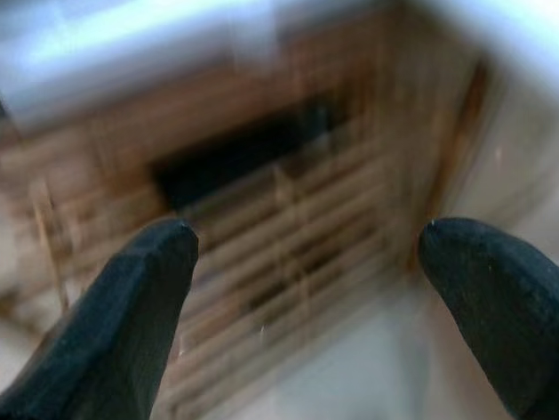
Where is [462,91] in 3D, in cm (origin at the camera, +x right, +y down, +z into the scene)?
(25.1, -16.3, 48.5)

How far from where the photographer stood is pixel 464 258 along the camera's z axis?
0.082 meters

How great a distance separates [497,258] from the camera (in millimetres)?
72

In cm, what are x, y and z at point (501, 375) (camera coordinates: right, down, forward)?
(4.6, 3.4, 7.4)

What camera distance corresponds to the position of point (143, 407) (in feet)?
0.237

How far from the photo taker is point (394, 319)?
0.847 meters

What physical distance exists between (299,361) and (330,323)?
11.1 cm

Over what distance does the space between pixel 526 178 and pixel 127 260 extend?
0.906 meters

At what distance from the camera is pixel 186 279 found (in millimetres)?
96

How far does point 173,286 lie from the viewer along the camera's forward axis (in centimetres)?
8.5

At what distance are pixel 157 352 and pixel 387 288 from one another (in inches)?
34.15

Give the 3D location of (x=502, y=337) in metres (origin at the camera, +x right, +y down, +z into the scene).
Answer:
(0.046, 0.026, 0.073)

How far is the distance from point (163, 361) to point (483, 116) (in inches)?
21.48

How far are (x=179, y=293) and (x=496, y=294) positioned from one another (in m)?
0.072

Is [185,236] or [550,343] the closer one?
[550,343]

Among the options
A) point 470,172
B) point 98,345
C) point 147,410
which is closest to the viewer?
point 98,345

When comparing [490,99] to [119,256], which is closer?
[119,256]

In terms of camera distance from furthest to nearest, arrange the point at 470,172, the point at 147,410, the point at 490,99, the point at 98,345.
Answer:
the point at 470,172 → the point at 490,99 → the point at 147,410 → the point at 98,345

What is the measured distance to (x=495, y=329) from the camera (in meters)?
0.075

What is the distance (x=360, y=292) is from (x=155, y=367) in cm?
81.2

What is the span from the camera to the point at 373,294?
0.856 metres

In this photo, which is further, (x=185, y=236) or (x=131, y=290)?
(x=185, y=236)

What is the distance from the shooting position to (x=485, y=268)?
75 mm
